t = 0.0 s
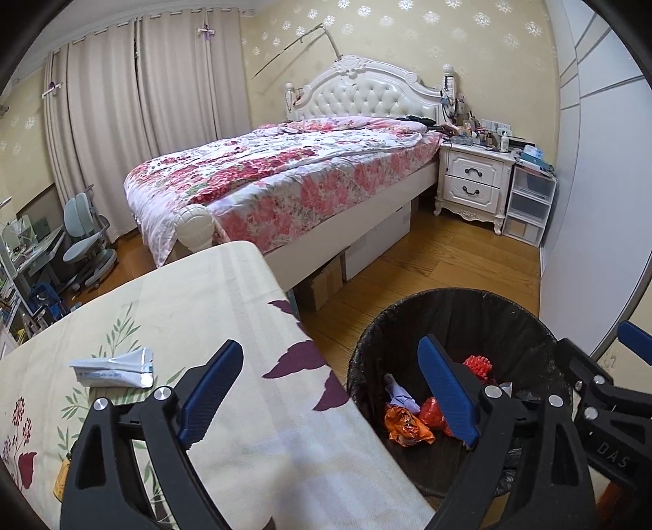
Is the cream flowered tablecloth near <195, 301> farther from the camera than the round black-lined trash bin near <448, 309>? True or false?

False.

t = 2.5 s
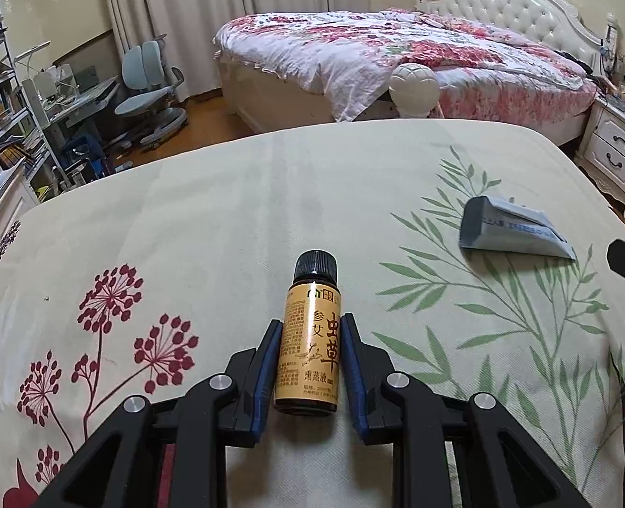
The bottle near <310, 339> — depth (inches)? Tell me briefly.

It's roughly 4.0 inches from the lens.

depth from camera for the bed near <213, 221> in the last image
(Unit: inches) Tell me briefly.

Estimated at 7.3 inches.

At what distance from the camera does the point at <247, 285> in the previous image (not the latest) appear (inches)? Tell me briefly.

It's roughly 10.0 inches from the lens.

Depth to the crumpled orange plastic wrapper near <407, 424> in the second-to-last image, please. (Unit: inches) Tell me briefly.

It's about 9.2 inches away.

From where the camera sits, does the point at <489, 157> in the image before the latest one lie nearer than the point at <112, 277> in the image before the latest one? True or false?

True.

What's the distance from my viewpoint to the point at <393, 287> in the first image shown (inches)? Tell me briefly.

45.9 inches.

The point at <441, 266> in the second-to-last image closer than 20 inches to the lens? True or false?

False.

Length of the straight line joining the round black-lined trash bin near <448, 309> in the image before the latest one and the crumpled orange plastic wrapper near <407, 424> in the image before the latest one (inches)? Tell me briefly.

About 6.4 inches.

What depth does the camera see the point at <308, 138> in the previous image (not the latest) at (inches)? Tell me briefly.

It's about 44.4 inches away.

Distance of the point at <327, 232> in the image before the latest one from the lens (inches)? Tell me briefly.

Looks like 35.3 inches.

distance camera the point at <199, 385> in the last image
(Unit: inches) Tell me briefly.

Close to 2.8 inches.

